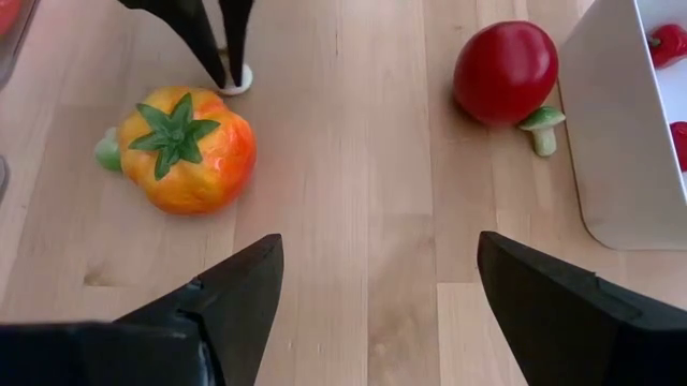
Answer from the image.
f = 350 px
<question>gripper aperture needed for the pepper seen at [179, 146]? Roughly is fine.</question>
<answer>About 7 cm</answer>
